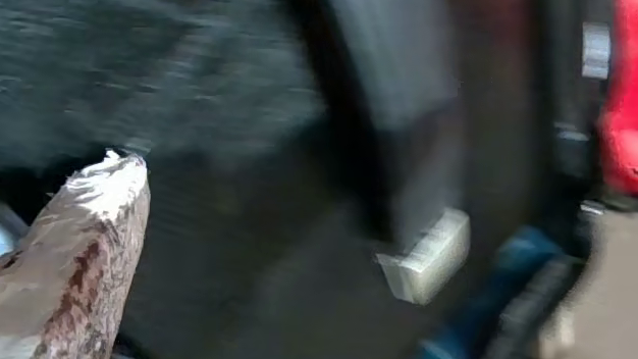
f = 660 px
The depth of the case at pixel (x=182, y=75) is 0.137 m.
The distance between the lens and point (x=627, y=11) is 0.234 m.
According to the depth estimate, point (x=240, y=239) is 0.166 m from the camera.
